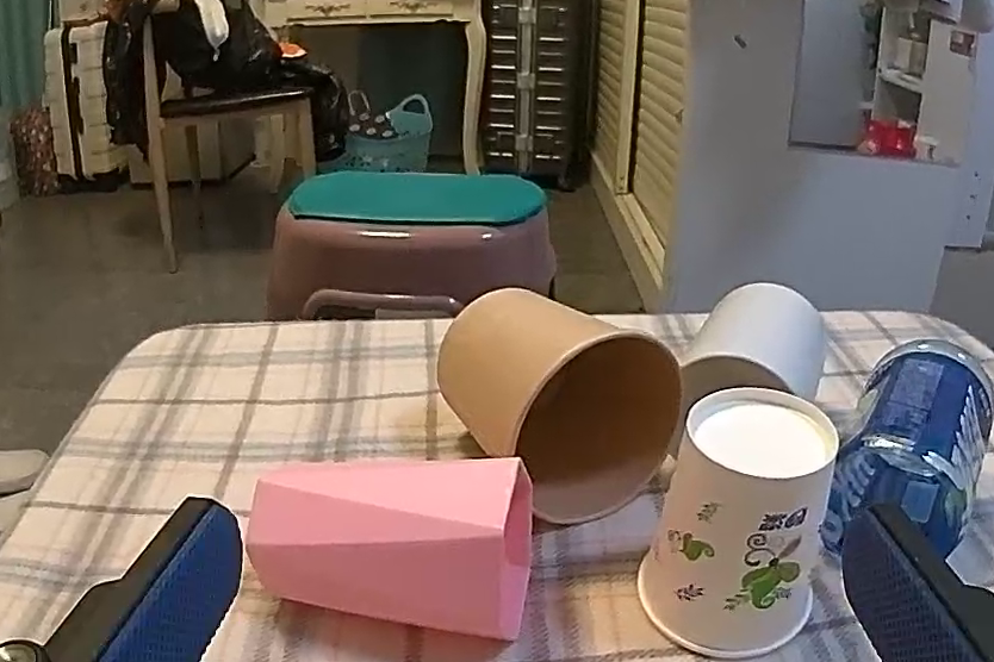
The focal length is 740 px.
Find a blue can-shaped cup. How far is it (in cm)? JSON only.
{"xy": [919, 437], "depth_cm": 25.7}
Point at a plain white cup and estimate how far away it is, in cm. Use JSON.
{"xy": [753, 336], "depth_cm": 32.5}
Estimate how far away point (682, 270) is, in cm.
138.1
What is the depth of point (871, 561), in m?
0.10
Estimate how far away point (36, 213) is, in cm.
218.1
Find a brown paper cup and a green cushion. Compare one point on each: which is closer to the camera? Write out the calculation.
Brown paper cup: at (561, 419), depth ≈ 36.1 cm
Green cushion: at (417, 200), depth ≈ 85.4 cm
Comparison: 36.1 < 85.4
Closer: brown paper cup
